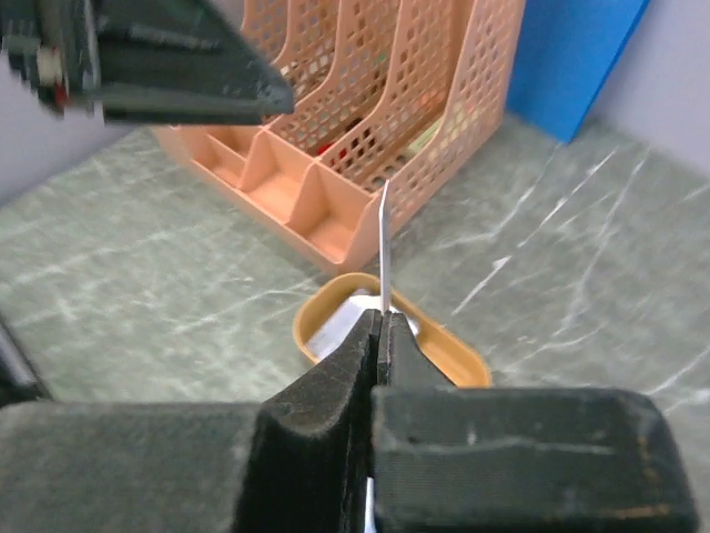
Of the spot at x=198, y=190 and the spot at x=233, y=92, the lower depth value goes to the spot at x=233, y=92.
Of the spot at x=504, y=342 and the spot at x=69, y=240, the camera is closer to the spot at x=504, y=342.
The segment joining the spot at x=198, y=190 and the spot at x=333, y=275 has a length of 9 in.
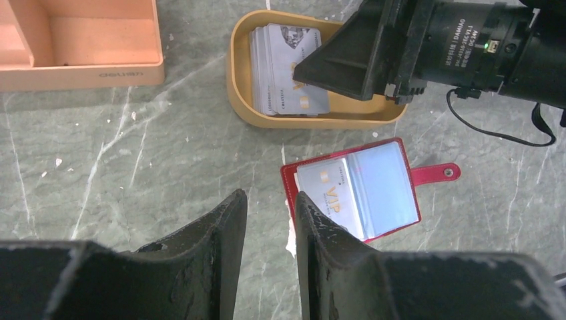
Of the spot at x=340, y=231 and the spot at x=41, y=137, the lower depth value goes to the spot at x=340, y=231.
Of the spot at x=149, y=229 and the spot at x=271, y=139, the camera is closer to the spot at x=149, y=229.
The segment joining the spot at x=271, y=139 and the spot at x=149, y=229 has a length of 5 in.
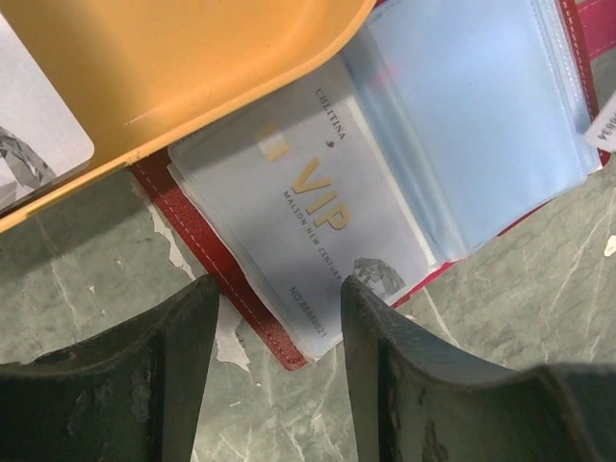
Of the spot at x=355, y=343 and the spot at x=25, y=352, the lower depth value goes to the spot at x=355, y=343.
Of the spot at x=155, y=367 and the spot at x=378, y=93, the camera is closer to the spot at x=155, y=367.
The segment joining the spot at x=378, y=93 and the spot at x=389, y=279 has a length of 3 in.
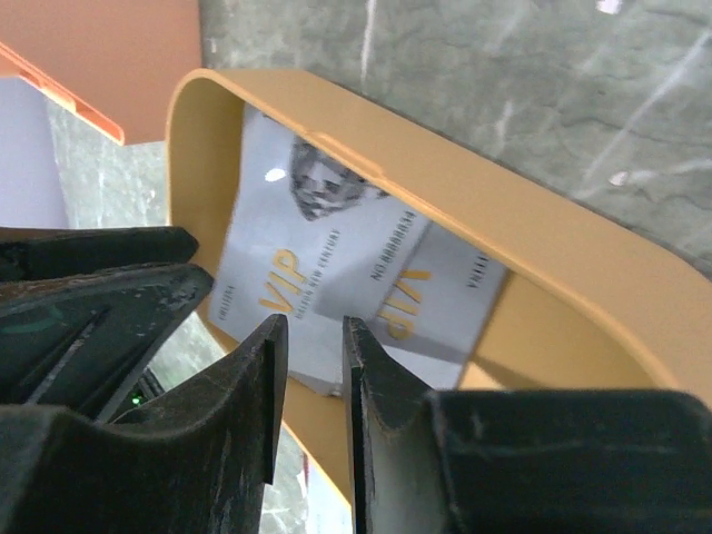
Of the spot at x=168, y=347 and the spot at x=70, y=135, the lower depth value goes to the spot at x=168, y=347.
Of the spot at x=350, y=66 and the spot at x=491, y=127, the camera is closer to the spot at x=491, y=127.
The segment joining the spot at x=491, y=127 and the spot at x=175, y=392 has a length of 4 in.
